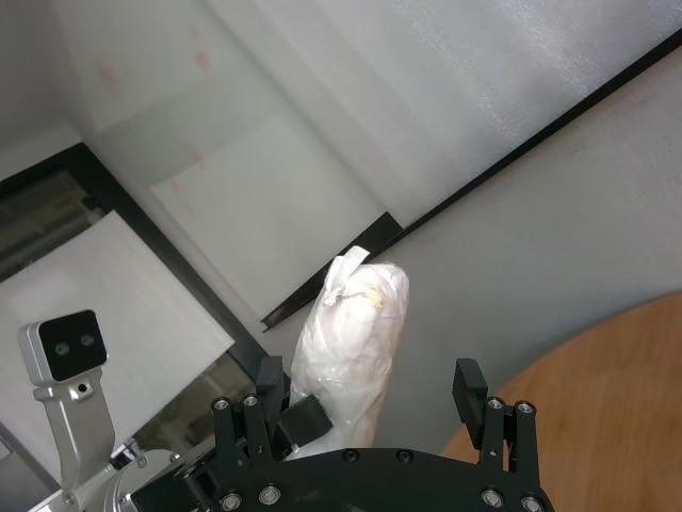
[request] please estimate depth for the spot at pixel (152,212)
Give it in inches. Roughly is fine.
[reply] 92 in
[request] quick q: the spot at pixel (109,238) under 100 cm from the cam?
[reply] nope
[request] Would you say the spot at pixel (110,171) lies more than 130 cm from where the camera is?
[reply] yep
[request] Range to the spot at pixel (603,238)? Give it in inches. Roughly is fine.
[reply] 20 in
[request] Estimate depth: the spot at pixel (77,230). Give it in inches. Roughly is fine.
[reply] 97 in
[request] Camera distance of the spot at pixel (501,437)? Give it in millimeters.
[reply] 125 mm
